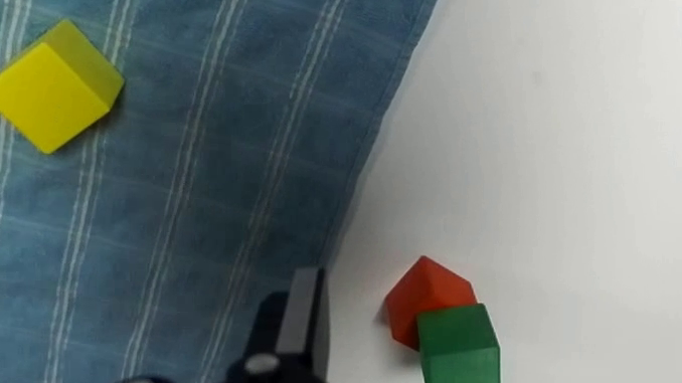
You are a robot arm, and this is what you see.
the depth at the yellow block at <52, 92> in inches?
15.1 in.
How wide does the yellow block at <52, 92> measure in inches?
2.5 in.
